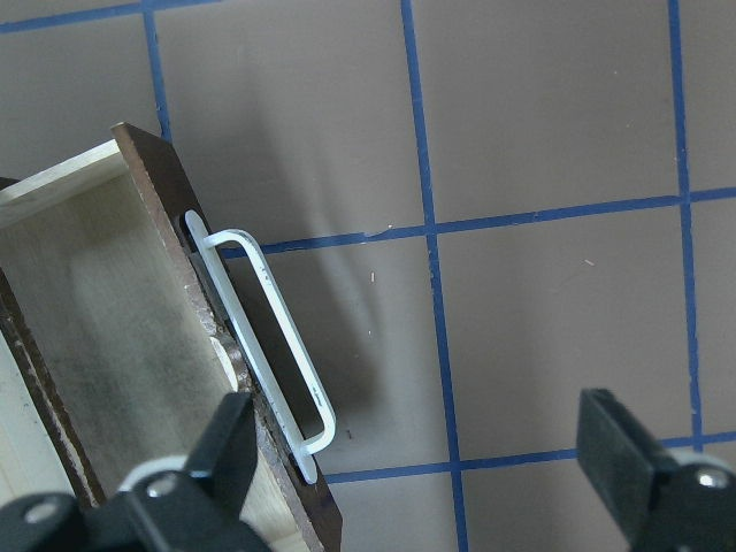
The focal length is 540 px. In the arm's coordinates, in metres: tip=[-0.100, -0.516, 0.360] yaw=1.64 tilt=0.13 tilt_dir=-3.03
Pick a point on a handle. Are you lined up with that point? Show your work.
Handle: pixel (290, 332)
Spot straight below the gripper: (400, 286)
Error right in the image: about -0.076 m
Error up in the image: about -0.016 m
Image right, in the arm's axes = (cos(yaw), sin(yaw)) = (cos(1.64), sin(1.64)) = (-0.069, 0.998)
Image up, in the arm's axes = (-sin(yaw), cos(yaw)) = (-0.998, -0.069)
Move = error right * image right + error up * image up = -0.076 * (-0.069, 0.998) + (-0.016) * (-0.998, -0.069) = (0.021, -0.075) m
New position = tip + move = (-0.100, -0.516) + (0.021, -0.075) = (-0.079, -0.591) m
Distance to move = sqrt(0.021^2 + (-0.075)^2) = 0.078 m
Lined up (within 0.02 m)? 0.078 >= 0.02, so no
